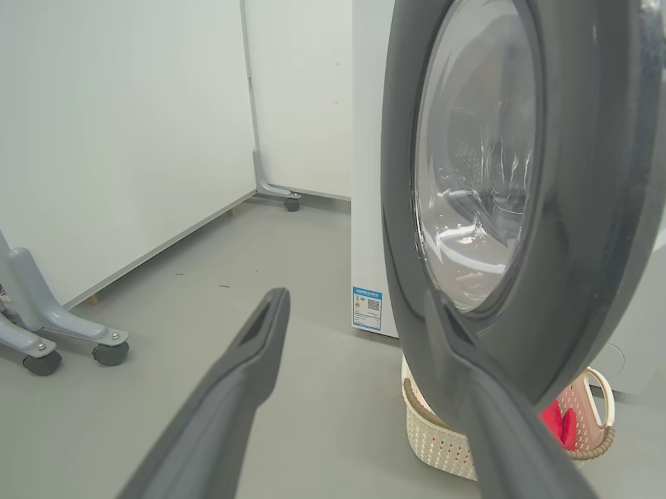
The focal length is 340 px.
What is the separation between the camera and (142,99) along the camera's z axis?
84.4 centimetres

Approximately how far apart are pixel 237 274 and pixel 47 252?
370 mm

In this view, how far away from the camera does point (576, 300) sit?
0.109 meters

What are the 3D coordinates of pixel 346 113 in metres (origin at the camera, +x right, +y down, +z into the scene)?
(0.044, -0.415, 1.053)

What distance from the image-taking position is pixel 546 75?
0.368 ft

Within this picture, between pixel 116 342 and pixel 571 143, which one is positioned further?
pixel 116 342

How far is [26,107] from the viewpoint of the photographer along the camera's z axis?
25.54 inches

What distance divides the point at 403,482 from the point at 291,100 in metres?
1.070

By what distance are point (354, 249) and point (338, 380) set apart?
0.734 ft

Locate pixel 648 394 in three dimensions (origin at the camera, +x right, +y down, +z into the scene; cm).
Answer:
(56.7, 26.0, 53.3)

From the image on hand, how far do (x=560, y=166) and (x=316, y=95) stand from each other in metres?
1.068

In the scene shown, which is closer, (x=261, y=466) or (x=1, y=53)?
(x=261, y=466)

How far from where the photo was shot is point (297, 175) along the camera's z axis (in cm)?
123.1

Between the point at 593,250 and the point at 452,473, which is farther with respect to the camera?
the point at 452,473

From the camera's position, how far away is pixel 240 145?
1171 millimetres

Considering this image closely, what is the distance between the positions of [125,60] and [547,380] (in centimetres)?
97.3

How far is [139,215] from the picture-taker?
0.897m

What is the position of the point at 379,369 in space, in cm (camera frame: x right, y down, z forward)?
(8.2, 21.0, 58.2)

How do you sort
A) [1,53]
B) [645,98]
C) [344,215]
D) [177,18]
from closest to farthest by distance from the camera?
[645,98]
[1,53]
[177,18]
[344,215]

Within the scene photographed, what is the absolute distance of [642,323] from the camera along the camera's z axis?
46.1 cm

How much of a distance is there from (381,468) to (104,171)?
32.74 inches

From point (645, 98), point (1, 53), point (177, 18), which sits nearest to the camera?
point (645, 98)

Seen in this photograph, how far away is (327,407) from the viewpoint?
507mm
